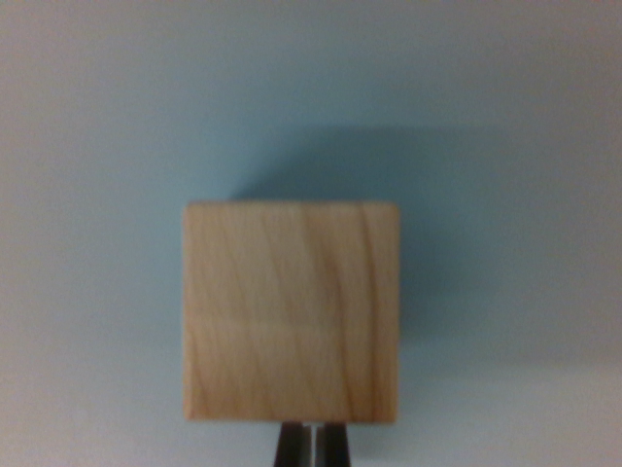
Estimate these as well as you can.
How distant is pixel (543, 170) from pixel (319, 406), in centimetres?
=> 9.0 cm
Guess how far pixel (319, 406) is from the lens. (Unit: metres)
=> 0.119 m
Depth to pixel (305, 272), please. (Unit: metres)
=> 0.118 m
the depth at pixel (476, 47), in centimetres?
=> 16.0 cm
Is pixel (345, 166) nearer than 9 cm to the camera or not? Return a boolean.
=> false
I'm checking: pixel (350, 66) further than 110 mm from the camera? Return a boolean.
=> true
